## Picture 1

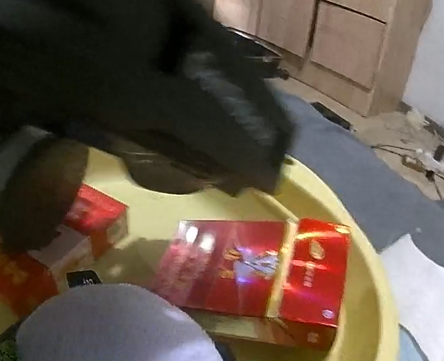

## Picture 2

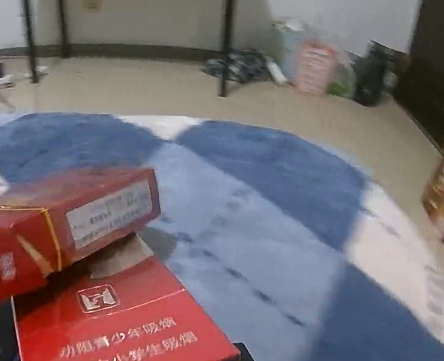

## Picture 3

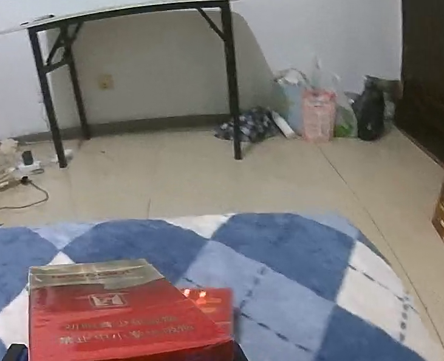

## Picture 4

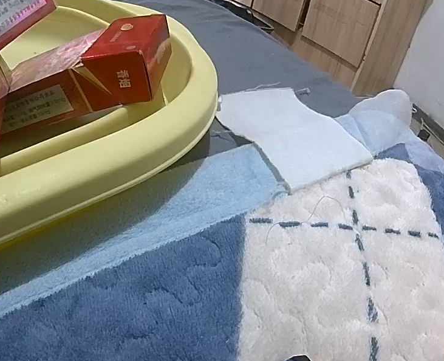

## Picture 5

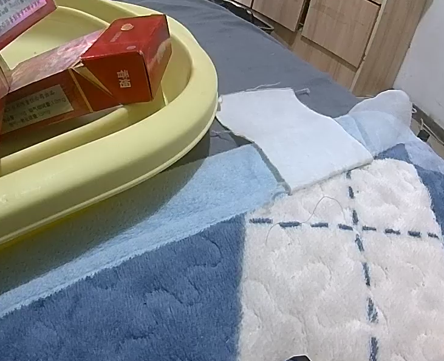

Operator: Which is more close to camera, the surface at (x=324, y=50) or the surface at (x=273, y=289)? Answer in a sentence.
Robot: Looking at the surface at (x=324, y=50) and the surface at (x=273, y=289), the camera sits closer to the surface at (x=273, y=289).
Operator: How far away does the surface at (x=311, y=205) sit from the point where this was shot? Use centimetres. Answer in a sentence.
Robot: The surface at (x=311, y=205) has a depth from the camera of 15.7 cm.
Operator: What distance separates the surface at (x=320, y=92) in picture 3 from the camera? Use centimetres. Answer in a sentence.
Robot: In camera coordinates, the surface at (x=320, y=92) in picture 3 has a depth of 184.9 cm.
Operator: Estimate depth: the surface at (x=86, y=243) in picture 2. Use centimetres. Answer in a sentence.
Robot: The camera sees the surface at (x=86, y=243) in picture 2 at a depth of 10.4 cm.
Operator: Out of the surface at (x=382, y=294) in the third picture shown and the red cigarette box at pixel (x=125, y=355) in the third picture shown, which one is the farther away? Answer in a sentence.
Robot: Between the red cigarette box at pixel (x=125, y=355) in the third picture shown and the surface at (x=382, y=294) in the third picture shown, the one that lies farther from the camera is the surface at (x=382, y=294) in the third picture shown.
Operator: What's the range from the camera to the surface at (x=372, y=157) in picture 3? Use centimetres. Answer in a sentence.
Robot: The surface at (x=372, y=157) in picture 3 appears at a camera distance of 176.8 cm.
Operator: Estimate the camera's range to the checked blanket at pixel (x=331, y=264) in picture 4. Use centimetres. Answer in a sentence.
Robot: Relative to the camera, the checked blanket at pixel (x=331, y=264) in picture 4 sits at a depth of 13.4 cm.
